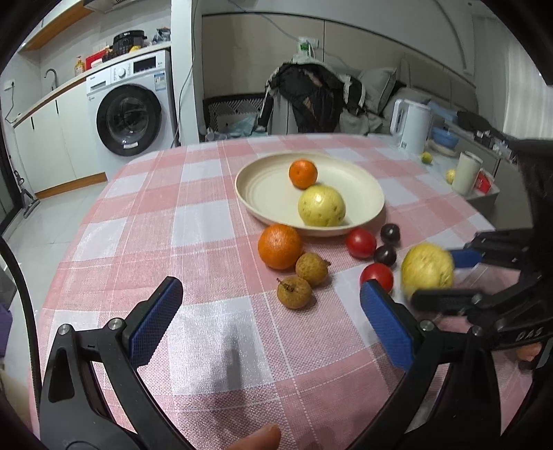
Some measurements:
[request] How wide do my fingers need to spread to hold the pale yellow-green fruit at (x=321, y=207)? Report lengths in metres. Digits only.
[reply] 0.048
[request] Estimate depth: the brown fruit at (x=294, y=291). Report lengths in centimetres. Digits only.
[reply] 15.4
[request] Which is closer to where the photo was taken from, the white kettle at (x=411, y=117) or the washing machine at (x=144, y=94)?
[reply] white kettle
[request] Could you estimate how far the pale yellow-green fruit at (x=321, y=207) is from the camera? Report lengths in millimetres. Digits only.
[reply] 202
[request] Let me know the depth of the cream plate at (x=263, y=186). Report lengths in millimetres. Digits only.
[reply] 306
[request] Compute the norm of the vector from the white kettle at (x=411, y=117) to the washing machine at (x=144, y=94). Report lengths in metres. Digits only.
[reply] 1.413
